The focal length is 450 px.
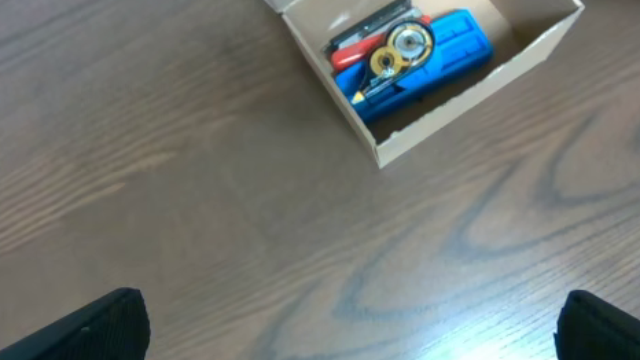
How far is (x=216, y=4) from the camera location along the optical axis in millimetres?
482

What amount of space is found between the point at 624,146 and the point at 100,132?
51.8 cm

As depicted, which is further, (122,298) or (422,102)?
(422,102)

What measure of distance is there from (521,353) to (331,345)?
0.540 feet

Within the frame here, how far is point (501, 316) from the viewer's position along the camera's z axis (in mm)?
386

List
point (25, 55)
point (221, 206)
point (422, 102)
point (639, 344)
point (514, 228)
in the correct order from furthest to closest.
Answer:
point (25, 55)
point (221, 206)
point (422, 102)
point (514, 228)
point (639, 344)

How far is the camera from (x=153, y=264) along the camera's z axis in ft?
1.485

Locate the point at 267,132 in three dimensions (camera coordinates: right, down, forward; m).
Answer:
(-0.052, -0.048, 0.450)

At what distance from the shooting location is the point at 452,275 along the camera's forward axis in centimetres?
39.8

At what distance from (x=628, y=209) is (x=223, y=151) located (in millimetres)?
382

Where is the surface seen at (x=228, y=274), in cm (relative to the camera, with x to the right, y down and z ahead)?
(-8.6, 8.9, 43.7)

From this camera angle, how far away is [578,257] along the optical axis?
0.380 m

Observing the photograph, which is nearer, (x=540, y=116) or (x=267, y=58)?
(x=540, y=116)

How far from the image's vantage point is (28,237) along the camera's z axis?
1.585 ft

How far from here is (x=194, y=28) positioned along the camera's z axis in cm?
48.3

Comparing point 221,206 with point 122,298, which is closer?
point 122,298

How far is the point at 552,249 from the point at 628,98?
158 millimetres

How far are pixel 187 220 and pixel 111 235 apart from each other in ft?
0.267

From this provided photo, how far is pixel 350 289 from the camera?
413mm

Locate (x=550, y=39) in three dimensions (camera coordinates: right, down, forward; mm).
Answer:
(176, -108, 324)

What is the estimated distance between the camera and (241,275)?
1.426ft

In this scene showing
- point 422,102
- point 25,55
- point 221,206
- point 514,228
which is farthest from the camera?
point 25,55

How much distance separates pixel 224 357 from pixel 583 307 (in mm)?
395
